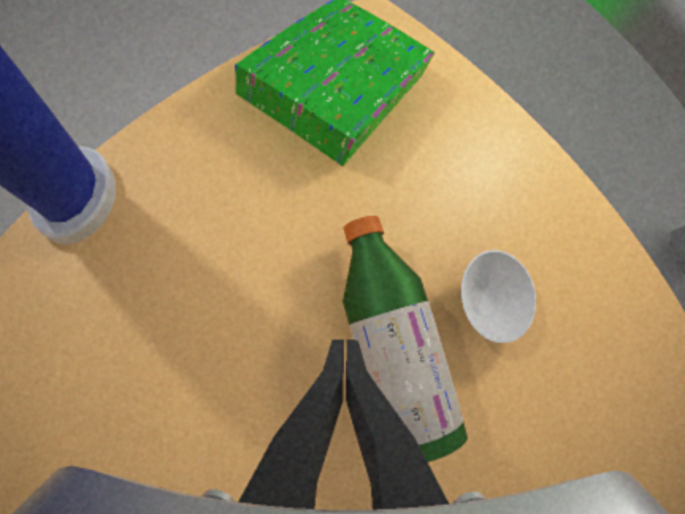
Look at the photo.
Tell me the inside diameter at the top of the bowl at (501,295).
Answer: 80 mm
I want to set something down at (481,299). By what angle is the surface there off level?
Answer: 1 degree
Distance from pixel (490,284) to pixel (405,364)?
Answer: 145 mm
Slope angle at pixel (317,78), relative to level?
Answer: 0 degrees
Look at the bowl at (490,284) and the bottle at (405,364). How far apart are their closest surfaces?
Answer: 34 mm
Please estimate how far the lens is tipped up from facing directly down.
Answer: 21 degrees
